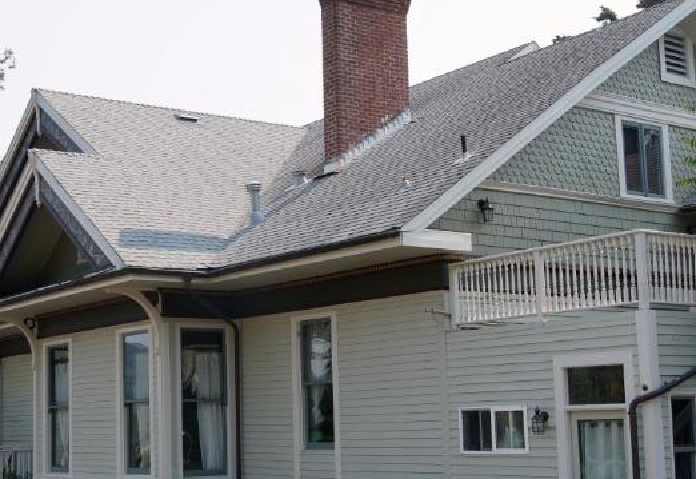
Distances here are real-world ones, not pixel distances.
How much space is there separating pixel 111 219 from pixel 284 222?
243 centimetres

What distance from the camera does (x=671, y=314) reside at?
12.1 meters

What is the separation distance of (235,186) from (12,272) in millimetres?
3958

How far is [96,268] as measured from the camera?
16.5 metres

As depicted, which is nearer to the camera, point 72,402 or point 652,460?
point 652,460

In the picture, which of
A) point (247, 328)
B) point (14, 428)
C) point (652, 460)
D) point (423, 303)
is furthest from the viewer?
point (14, 428)

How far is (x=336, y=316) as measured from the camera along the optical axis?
15233mm

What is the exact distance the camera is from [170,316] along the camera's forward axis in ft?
53.0

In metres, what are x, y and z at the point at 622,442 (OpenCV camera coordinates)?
(2.79, 2.07, 12.25)

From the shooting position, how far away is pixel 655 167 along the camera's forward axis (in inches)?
675

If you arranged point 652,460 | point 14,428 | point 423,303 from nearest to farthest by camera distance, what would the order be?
1. point 652,460
2. point 423,303
3. point 14,428

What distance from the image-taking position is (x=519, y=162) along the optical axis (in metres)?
15.1

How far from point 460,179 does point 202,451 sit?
5.45 metres

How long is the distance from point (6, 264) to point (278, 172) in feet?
15.8

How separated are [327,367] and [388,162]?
3.30 meters

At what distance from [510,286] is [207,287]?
4.75m

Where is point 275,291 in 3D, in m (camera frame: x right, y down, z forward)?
(-0.99, 0.71, 16.15)

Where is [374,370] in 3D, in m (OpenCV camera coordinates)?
(0.32, 1.61, 14.64)

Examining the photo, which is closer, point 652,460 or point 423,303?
point 652,460

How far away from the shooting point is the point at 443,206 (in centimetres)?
1368

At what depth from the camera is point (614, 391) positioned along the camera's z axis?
12227mm

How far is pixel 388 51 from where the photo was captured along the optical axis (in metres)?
19.5
